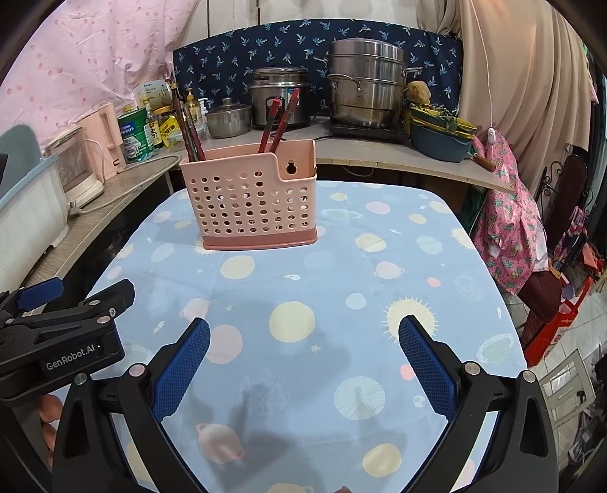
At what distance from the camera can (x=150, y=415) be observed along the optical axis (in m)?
0.045

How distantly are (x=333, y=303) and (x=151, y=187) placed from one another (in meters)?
0.617

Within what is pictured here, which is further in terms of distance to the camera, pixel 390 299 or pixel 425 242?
pixel 425 242

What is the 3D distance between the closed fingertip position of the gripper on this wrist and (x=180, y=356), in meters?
0.072

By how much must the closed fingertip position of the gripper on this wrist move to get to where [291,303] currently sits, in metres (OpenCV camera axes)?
(-0.018, 0.021, 0.149)

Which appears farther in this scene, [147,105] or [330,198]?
[147,105]

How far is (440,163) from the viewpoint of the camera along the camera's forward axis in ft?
1.973

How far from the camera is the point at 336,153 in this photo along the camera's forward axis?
0.598 metres

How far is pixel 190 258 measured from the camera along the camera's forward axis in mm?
342

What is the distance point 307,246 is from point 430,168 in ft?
1.515

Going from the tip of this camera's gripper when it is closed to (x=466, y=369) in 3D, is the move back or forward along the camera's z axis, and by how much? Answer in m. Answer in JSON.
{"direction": "back", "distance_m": 0.067}

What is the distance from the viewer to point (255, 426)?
0.561 feet

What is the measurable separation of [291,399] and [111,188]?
2.203 feet

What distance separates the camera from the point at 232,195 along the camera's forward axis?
0.301 metres

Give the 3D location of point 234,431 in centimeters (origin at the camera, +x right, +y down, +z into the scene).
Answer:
(-6.6, 16.4, 16.5)

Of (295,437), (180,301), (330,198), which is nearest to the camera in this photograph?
(295,437)

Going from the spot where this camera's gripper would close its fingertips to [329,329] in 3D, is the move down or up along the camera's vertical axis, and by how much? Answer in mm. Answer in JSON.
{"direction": "down", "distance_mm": 46}

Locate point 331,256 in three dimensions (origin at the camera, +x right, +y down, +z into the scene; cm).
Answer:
(3.8, 0.2, 33.7)

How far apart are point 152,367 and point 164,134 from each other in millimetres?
1075

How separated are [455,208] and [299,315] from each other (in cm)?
76.9

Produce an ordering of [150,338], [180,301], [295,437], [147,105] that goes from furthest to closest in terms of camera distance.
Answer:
[147,105] → [180,301] → [150,338] → [295,437]

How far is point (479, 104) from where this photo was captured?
2.192 feet

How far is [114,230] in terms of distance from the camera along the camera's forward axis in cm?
49.9

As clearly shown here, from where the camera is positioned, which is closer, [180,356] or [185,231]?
[180,356]

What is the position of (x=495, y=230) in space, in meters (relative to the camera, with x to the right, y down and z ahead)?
(0.682, -0.088, 0.634)

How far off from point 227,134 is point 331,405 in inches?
35.27

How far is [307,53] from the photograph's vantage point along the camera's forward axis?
0.770 metres
